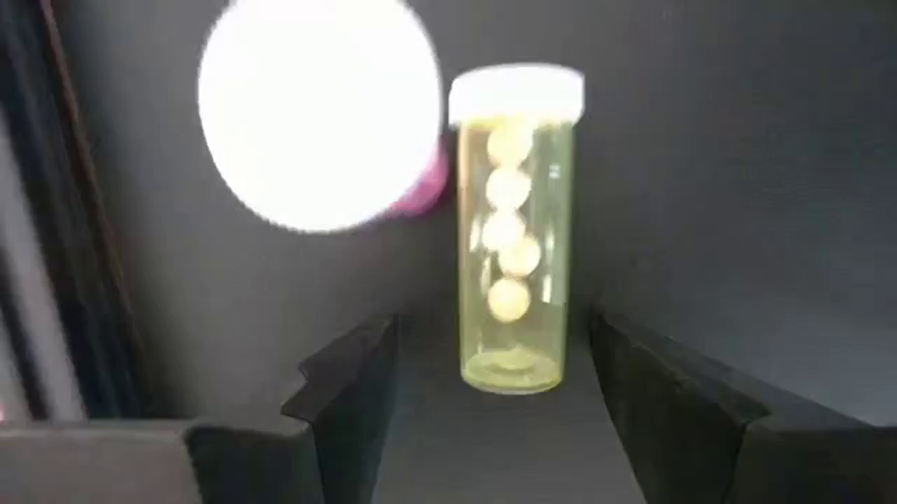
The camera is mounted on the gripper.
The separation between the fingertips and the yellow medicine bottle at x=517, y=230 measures 1.2 inches.
